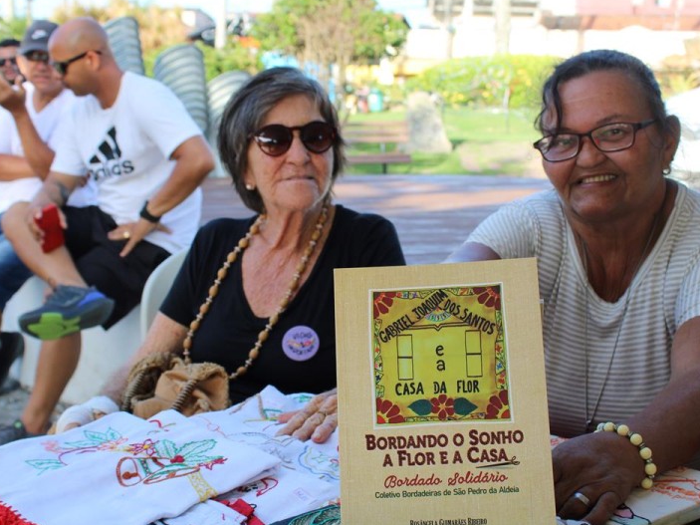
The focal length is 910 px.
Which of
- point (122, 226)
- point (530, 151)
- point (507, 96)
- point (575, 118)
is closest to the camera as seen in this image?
point (575, 118)

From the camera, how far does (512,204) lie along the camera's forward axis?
2.42 metres

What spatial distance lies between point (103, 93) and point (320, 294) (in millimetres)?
2251

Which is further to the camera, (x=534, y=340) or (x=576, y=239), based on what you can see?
(x=576, y=239)

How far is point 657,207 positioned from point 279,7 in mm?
21457

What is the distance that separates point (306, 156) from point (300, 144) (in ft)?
0.13

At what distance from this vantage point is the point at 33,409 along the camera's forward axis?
424cm

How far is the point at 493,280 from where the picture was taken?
4.52 feet

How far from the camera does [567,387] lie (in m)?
2.25

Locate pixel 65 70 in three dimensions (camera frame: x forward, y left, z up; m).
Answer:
(4.42, 1.38, 0.93)

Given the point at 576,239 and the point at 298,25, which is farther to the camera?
the point at 298,25

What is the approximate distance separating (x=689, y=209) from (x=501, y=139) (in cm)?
1449

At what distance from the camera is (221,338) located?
8.78ft

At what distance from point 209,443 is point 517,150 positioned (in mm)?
13319

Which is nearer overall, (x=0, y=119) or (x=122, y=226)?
(x=122, y=226)

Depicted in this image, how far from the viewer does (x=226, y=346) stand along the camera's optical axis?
2668mm

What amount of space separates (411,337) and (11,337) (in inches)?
187

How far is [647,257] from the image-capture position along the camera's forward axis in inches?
85.7

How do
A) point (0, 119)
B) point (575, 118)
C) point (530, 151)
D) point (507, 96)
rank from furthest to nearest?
point (507, 96) → point (0, 119) → point (530, 151) → point (575, 118)

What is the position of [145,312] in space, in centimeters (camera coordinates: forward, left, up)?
(323, 72, -18)

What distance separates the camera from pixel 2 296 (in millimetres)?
4857

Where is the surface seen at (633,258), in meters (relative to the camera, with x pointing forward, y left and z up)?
(2.21, -0.68, 0.01)

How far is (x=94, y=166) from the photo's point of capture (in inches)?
177
